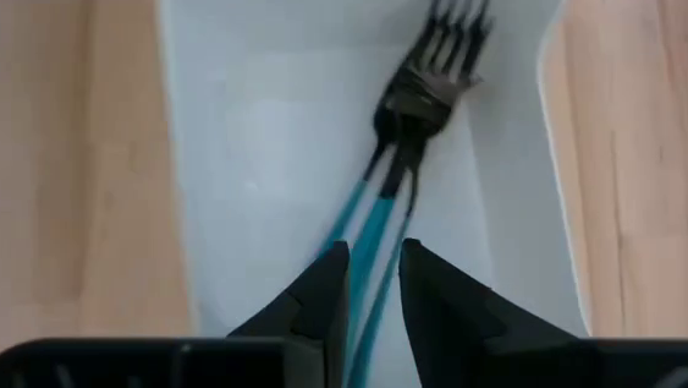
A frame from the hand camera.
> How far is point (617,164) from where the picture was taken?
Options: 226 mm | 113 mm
226 mm
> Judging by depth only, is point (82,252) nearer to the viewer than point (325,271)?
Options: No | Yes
No
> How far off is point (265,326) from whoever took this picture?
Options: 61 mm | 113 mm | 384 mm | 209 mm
61 mm
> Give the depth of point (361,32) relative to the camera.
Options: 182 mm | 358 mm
182 mm
